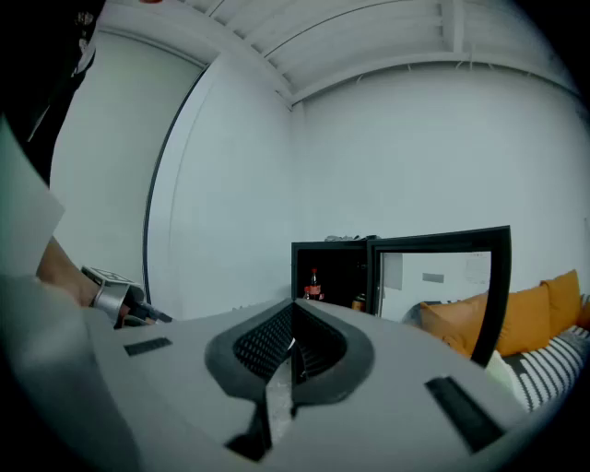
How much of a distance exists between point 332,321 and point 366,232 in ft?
3.335

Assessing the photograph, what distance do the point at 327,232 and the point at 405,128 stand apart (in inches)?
43.28

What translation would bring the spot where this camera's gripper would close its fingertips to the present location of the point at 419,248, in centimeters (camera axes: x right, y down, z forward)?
(31.7, -1.7, 17.1)

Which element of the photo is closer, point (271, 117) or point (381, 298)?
point (381, 298)

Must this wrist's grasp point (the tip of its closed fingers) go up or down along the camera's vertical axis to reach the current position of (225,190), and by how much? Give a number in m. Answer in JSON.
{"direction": "up", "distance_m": 0.304}

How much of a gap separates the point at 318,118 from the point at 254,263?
1550 mm

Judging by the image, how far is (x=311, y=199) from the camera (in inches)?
47.63

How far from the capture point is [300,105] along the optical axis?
4.252 ft

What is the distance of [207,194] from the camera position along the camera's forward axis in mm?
652

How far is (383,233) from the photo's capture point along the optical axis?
890mm

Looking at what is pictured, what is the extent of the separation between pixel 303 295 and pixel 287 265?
47.7cm

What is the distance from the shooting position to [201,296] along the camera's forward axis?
58.3 centimetres

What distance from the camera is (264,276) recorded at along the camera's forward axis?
916 millimetres

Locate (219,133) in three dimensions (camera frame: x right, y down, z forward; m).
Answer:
(-0.468, -0.625, 0.691)

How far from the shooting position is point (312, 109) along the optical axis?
128.2 centimetres

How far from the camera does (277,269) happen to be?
101.6 centimetres

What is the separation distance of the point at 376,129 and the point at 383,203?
2.178ft

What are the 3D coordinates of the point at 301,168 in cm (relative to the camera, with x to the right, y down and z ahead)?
(6.3, -62.3, 124.8)

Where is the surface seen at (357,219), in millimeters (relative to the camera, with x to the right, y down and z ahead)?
(466, -105, 995)

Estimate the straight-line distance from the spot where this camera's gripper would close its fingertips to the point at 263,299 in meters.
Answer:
0.899

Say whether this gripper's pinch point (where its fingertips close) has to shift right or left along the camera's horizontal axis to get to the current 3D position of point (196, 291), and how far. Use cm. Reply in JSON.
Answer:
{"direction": "left", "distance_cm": 47.4}

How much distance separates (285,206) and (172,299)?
0.966m

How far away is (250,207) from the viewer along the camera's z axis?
2.850 feet

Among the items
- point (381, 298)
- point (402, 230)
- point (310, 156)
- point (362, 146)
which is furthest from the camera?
point (310, 156)

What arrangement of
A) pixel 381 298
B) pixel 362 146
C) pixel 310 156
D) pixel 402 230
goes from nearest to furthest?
1. pixel 381 298
2. pixel 402 230
3. pixel 362 146
4. pixel 310 156

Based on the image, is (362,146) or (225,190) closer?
(225,190)
